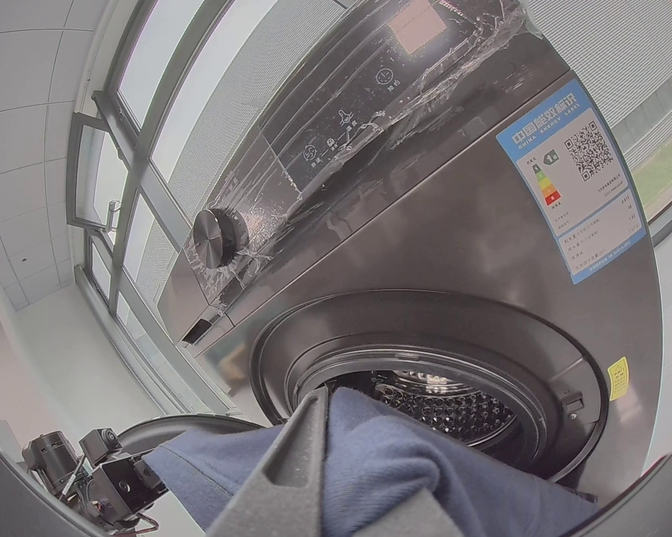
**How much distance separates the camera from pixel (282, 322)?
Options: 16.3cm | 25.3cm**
25.3cm

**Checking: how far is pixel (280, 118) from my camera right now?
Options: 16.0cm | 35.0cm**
16.0cm

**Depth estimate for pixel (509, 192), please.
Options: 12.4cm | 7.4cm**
12.4cm

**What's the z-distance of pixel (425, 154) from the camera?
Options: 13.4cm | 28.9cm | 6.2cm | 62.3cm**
13.4cm

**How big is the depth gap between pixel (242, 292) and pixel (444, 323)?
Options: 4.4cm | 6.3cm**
6.3cm

